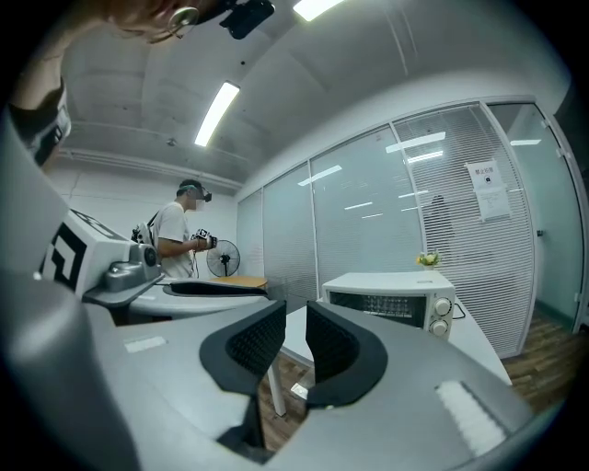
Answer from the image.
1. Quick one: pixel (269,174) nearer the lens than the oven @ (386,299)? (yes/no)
no
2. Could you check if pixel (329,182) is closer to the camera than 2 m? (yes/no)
yes
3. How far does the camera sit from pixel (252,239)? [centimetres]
Looks like 264.9 cm.
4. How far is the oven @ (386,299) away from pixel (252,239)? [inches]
Somewhere around 97.5 in.
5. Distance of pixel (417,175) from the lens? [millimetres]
Around 927 mm.
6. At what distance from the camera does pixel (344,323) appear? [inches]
2.7 in or so.
